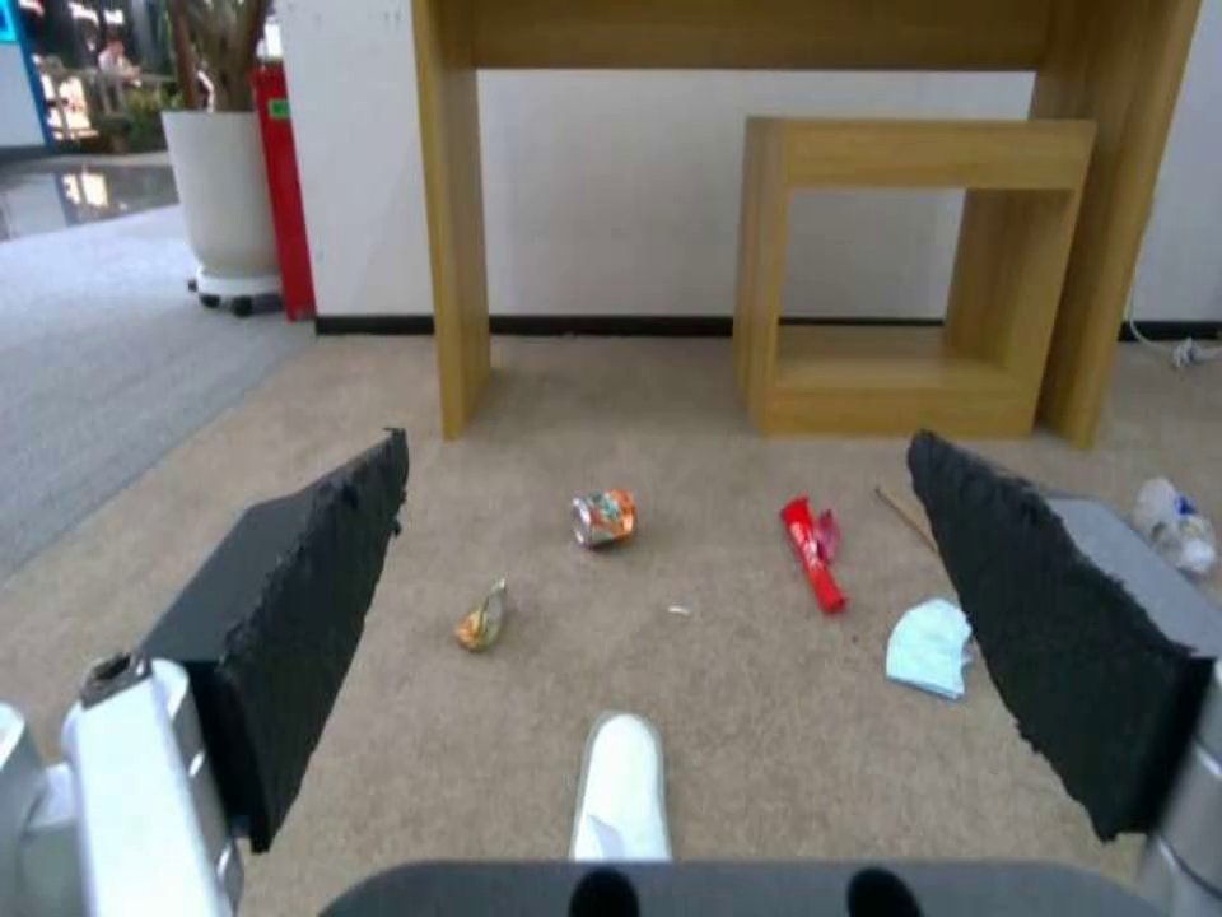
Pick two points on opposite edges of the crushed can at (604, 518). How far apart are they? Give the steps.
Real size ≈ 10.2 cm
Edge pixels: (573, 524), (636, 513)
Size in the image = √((636 − 573)² + (524 − 513)²) = 64 px
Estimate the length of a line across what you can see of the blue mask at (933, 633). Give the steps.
Real size ≈ 11.5 cm
Edge pixels: (922, 689), (940, 598)
Size in the image = √((940 − 922)² + (689 − 598)²) = 93 px
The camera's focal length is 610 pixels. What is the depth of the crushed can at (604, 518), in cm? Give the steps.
Depth = focal length × real size / size in the image = 610 × 10.2 / 64 = 97.2 cm
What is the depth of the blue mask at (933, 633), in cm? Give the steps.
Depth = focal length × real size / size in the image = 610 × 11.5 / 93 = 75.4 cm
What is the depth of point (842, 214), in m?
1.738
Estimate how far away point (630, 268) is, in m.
1.813
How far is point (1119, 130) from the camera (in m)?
1.155
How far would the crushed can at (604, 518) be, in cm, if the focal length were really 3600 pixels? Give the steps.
Depth = focal length × real size / size in the image = 3600 × 10.2 / 64 = 573.8 cm
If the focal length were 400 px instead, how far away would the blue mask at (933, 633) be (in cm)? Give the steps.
Depth = focal length × real size / size in the image = 400 × 11.5 / 93 = 49.5 cm
